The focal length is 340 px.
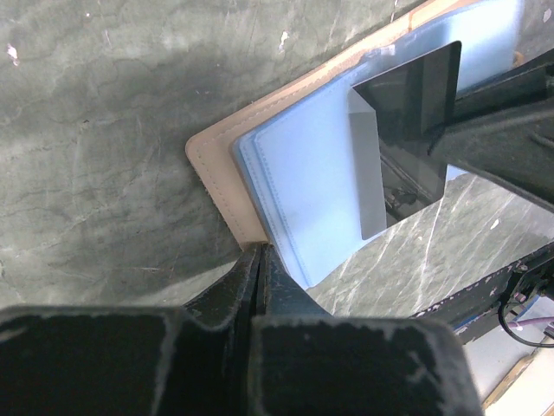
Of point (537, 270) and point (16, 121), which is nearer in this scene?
point (16, 121)

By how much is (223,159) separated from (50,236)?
60mm

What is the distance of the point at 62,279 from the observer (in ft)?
0.377

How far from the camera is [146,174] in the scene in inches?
4.42

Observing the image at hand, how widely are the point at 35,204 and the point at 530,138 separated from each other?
0.568 feet

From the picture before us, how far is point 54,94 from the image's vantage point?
89 millimetres

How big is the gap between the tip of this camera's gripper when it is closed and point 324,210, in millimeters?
27

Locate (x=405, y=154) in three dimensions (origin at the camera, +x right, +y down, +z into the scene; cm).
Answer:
(5.9, -2.5, 15.4)

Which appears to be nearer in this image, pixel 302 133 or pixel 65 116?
pixel 65 116

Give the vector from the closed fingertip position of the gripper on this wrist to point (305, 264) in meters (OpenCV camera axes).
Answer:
(0.012, 0.007, 0.012)

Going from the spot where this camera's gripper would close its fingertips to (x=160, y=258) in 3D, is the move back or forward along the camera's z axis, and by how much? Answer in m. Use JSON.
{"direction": "back", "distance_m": 0.018}

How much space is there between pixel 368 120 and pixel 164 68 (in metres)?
0.079

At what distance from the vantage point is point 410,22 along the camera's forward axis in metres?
0.134

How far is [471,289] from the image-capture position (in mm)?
333

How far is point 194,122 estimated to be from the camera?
11.2cm

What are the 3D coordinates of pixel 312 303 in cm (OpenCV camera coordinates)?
(0.9, 2.3, 8.3)

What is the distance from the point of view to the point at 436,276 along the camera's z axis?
275 mm

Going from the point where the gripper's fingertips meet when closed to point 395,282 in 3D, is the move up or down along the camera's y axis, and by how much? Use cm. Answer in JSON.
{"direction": "down", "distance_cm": 3.2}

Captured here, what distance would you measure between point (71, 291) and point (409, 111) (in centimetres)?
14.8

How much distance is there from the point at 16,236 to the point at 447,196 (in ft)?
0.741

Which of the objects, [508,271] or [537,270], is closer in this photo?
[508,271]

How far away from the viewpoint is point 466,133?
0.135 metres

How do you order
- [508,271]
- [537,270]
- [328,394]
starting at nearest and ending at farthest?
[328,394] < [508,271] < [537,270]

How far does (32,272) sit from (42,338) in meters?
0.095

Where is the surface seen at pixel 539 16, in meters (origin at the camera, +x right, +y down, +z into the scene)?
(0.140, -0.103, 0.178)

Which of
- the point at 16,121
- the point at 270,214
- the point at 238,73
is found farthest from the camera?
the point at 270,214

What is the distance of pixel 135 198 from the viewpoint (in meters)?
0.114
